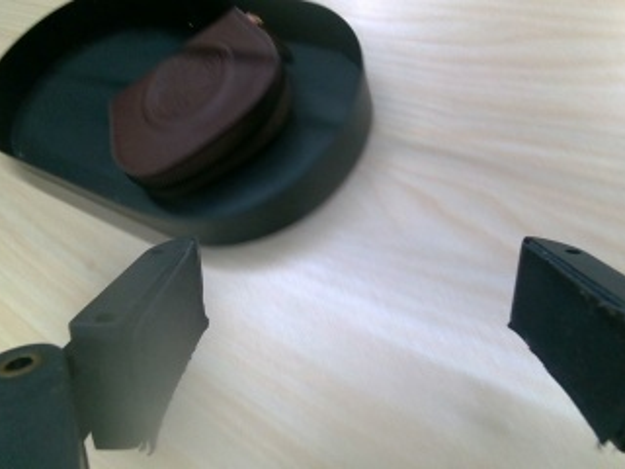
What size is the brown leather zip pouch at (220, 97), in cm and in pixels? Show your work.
True span: about 10.3 cm
Edge pixels: (124, 171), (280, 53)
Span in the image = sqrt((280 - 124)^2 + (171 - 53)^2) = 196 px
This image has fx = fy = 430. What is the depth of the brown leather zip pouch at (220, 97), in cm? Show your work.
Distance from the camera = focal length * true span / span in the image = 430 * 10.3 / 196 = 22.6 cm
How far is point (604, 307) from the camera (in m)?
0.071
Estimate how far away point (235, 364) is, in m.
0.187
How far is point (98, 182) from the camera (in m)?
0.265
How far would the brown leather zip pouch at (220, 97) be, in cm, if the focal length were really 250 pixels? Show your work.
Distance from the camera = focal length * true span / span in the image = 250 * 10.3 / 196 = 13.1 cm
